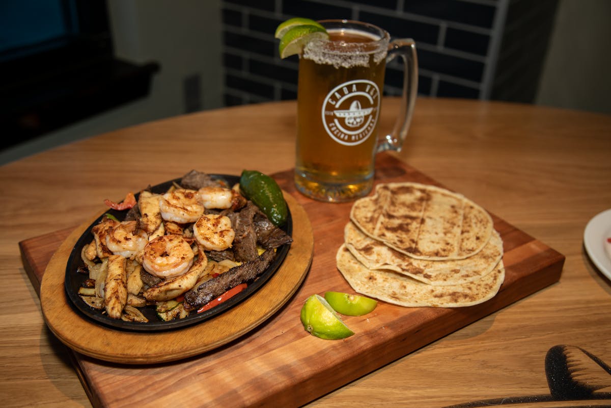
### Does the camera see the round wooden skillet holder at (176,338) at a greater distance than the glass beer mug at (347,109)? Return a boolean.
false

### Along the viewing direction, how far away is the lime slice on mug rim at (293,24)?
Estimated at 88.8 cm.

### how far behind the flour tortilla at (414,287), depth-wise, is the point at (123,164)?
By about 24.4 cm.

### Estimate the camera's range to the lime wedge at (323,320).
77.1 cm or so.

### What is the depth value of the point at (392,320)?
It's about 79.9 cm away.

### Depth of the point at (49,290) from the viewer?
About 77.9 cm from the camera.

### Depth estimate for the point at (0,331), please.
79.9 cm from the camera.

